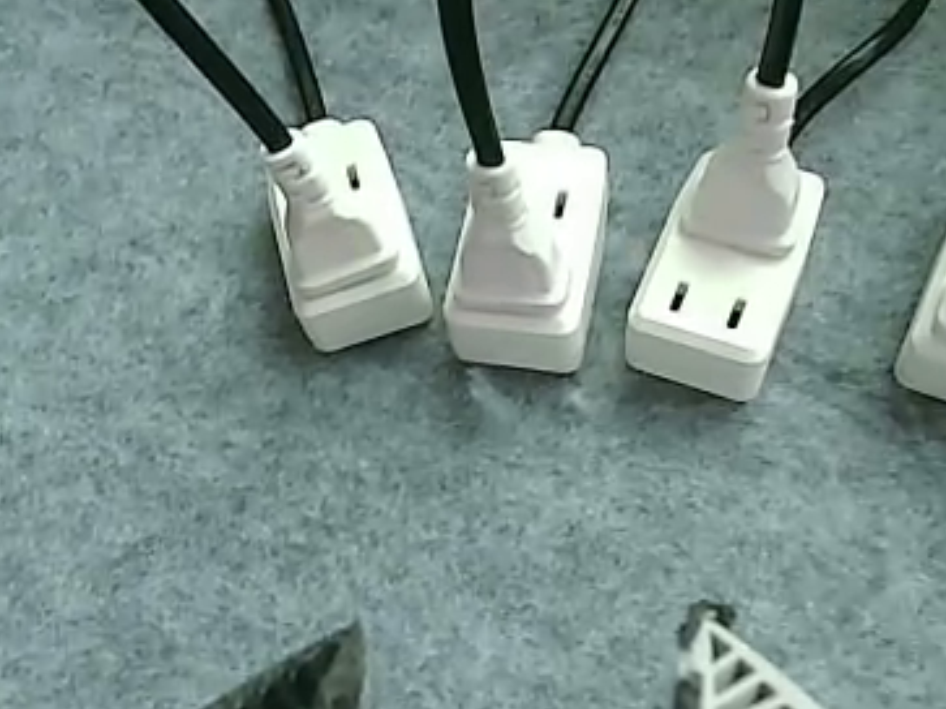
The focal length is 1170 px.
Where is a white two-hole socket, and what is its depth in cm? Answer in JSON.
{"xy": [710, 306], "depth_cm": 23.7}
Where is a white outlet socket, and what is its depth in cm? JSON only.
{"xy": [384, 303], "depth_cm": 25.9}
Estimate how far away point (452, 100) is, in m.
0.29
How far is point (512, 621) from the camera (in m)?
0.24
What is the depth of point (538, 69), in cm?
29.0
